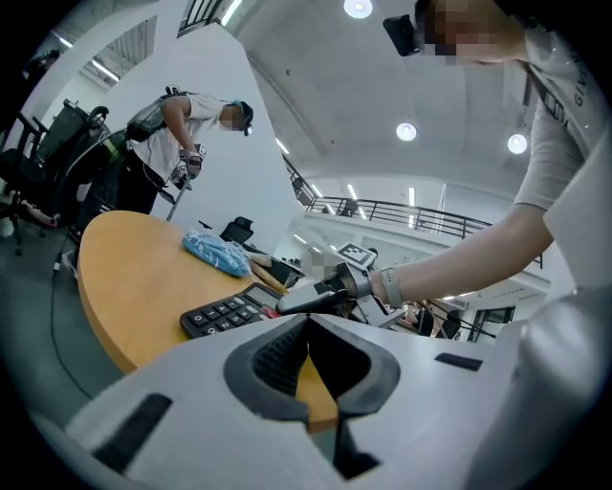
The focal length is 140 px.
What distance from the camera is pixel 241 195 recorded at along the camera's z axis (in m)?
2.146

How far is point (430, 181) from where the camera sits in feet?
11.108

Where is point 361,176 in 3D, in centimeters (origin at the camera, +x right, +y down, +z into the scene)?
(198.2, -239.6, 467.9)

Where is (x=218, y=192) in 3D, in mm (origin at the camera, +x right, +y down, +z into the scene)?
(-1265, -740, 1843)

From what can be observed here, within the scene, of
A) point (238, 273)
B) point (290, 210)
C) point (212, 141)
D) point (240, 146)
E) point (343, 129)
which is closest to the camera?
point (238, 273)

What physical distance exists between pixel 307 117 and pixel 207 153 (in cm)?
423.6

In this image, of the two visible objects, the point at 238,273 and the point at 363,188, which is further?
the point at 363,188

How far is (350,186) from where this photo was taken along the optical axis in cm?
527.5

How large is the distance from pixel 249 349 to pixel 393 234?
4.154m

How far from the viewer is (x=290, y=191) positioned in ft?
9.695

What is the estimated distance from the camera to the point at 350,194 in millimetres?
5474

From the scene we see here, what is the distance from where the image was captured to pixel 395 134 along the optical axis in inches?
126.65

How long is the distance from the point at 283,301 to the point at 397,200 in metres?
5.637

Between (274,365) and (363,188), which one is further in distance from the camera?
(363,188)

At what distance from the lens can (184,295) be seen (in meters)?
0.155

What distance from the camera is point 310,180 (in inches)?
234.04

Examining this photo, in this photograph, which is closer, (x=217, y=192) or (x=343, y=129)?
(x=217, y=192)

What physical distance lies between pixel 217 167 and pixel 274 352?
233.2cm

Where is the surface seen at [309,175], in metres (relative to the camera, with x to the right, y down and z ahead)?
(0.140, -2.927, 5.842)

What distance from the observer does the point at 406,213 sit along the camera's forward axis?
12.277ft

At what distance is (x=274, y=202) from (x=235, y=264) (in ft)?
8.390

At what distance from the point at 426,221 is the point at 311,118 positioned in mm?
4897

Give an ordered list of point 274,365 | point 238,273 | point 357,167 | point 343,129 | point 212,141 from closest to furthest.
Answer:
point 274,365 → point 238,273 → point 212,141 → point 343,129 → point 357,167
